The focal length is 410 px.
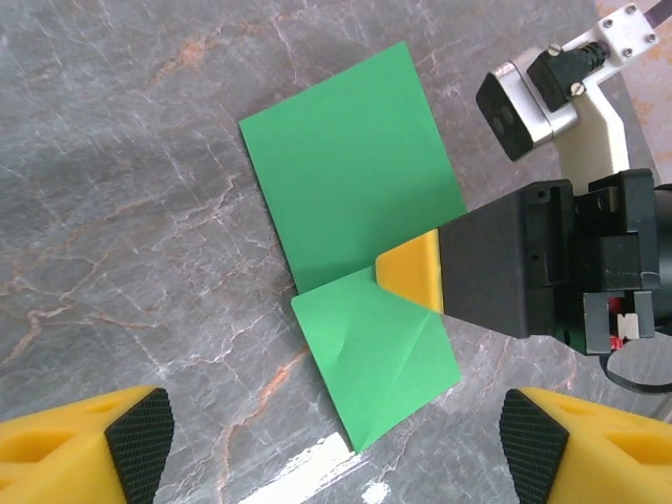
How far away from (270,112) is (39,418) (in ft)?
0.591

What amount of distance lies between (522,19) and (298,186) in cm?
36.1

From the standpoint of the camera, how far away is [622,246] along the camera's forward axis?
0.451 feet

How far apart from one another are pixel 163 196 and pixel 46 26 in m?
0.091

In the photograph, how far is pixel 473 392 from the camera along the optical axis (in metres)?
0.276

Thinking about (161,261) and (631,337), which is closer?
(631,337)

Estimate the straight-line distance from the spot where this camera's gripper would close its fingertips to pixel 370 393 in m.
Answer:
0.121

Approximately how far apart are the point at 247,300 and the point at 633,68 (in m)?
0.652

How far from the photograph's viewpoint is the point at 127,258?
0.184m

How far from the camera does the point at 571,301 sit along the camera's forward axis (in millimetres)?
156

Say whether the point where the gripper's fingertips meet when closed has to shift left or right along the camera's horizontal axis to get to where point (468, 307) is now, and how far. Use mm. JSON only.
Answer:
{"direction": "right", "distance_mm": 54}

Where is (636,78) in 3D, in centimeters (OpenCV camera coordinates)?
(42.5, -24.3, 56.9)

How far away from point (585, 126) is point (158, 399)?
7.41 inches

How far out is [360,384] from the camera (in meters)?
0.208

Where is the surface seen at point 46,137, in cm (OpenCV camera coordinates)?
(-12.3, -5.0, 17.7)

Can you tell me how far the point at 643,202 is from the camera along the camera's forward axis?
137mm

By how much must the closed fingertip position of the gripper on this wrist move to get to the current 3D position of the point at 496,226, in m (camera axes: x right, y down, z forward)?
(0.063, -0.045, 0.067)

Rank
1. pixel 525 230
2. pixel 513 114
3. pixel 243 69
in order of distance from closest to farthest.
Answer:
pixel 525 230, pixel 513 114, pixel 243 69

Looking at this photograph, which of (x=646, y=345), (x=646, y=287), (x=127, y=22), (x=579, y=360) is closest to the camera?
(x=646, y=287)

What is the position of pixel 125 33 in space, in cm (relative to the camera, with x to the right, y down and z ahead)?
(-10.3, -11.0, 20.5)

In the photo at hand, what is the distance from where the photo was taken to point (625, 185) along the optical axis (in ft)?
0.452

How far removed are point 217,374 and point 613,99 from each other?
0.560 meters

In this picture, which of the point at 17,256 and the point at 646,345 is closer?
the point at 17,256

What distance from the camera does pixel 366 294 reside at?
0.667 feet

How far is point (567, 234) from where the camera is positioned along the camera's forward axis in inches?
6.27

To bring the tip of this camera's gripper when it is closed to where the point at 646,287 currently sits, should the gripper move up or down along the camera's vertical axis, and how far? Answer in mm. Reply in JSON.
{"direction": "up", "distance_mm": 23}

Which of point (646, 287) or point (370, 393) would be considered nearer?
point (646, 287)
